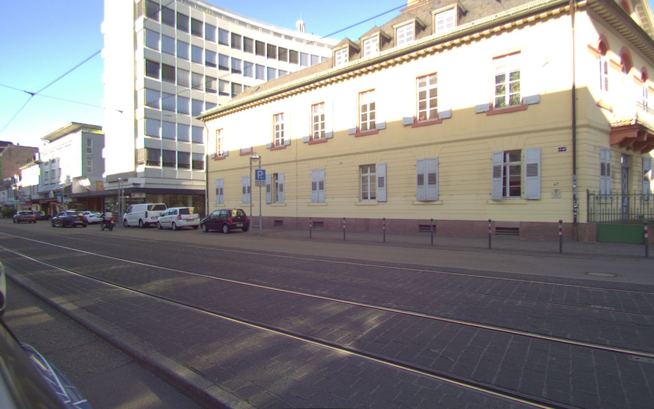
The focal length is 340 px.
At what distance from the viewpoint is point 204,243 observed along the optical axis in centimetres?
1528

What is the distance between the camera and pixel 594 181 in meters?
13.0

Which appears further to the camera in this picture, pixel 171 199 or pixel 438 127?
pixel 171 199

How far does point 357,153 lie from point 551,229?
386 inches

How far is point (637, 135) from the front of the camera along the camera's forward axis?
13400 mm

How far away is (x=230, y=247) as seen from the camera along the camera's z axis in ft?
41.5

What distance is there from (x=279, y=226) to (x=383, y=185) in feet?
27.7

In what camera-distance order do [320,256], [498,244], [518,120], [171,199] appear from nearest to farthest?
[320,256] → [498,244] → [518,120] → [171,199]

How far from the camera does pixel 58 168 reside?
58633 millimetres

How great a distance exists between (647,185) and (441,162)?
1012 centimetres

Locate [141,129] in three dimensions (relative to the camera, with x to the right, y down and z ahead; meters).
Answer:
(-20.20, -8.02, 38.04)

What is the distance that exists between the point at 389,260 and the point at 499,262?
2.85 m

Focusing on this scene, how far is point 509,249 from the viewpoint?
37.2 feet

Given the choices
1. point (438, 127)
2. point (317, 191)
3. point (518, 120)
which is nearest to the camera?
point (518, 120)

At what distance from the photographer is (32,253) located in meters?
11.5

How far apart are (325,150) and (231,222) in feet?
23.0

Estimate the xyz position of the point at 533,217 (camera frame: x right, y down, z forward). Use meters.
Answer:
(8.58, 0.57, 13.76)

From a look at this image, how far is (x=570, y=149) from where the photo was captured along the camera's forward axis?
42.7 ft

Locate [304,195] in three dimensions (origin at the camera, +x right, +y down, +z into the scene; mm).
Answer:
(-1148, -498, 21766)

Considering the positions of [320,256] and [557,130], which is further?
[557,130]

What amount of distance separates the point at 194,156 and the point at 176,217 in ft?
64.6

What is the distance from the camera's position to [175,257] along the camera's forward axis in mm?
9982

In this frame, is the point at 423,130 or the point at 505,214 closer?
the point at 505,214
